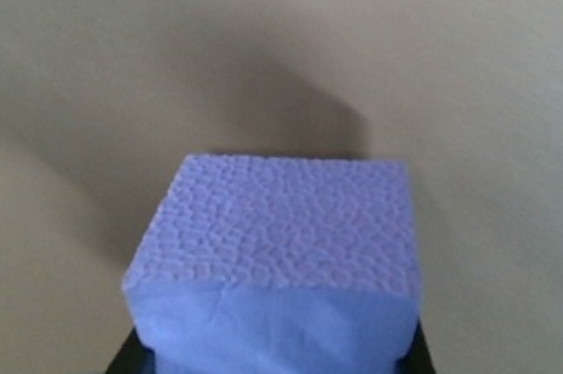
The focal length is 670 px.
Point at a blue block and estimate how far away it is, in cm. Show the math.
Position in the image: (272, 279)
Edges: (139, 332), (409, 342)
Size in the image = √((409 - 139)² + (342 - 332)²) = 270 px
Real size ≈ 5.3 cm
Distance = focal length · real size / size in the image = 670 · 5.3 / 270 = 13.2 cm
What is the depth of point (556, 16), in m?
0.19
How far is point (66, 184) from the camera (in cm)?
20.6
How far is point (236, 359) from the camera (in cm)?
13.2
